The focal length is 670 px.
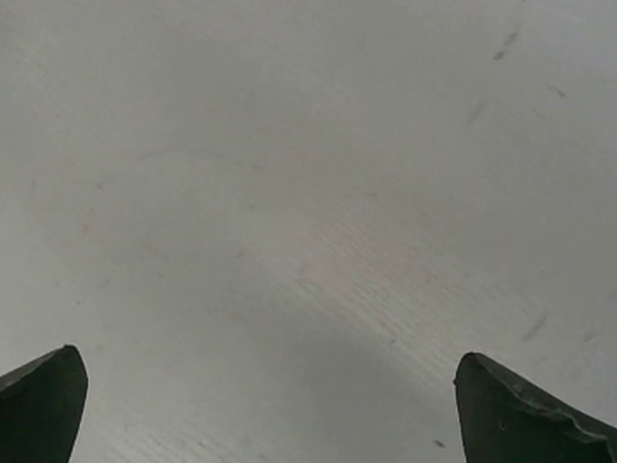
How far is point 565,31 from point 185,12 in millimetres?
182

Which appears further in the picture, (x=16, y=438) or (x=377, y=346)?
(x=377, y=346)

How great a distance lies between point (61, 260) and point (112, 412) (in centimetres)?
7.8

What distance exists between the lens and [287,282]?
312 mm

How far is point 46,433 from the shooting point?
0.125 meters

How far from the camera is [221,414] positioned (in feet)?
0.998

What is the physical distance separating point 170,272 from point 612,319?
0.206m

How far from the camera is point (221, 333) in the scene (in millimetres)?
310

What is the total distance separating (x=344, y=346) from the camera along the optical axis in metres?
0.306

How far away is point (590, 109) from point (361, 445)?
0.617 ft

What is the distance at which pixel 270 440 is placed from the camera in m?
0.301

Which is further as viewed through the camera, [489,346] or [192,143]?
[192,143]

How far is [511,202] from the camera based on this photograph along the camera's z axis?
1.020ft

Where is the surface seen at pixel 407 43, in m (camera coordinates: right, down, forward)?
(0.047, -0.089, 0.325)

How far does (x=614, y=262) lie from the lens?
30.4 centimetres

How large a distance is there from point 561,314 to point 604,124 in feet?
0.296

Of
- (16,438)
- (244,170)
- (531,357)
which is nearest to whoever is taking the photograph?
(16,438)

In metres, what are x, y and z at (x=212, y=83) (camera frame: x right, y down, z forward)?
(-0.046, -0.071, 0.328)

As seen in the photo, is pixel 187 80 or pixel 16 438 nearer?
pixel 16 438

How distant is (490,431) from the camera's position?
0.409 ft

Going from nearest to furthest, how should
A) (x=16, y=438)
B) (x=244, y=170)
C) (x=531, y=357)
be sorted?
1. (x=16, y=438)
2. (x=531, y=357)
3. (x=244, y=170)

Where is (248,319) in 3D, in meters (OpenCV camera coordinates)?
(-0.028, 0.042, 0.310)

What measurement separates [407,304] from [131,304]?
0.131 m
